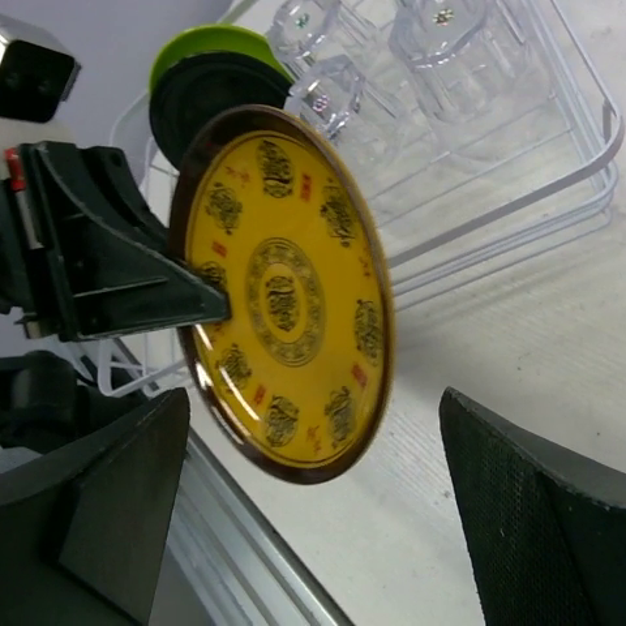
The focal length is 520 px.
From which side should air be blown at the lime-green round plate at (210, 38) to move it away from the photo's middle, left or right?
a: left
b: right
=> b
To set a cup down right next to the lime-green round plate at (210, 38), which side of the image should it go on, left or right?
a: right
b: left
=> b
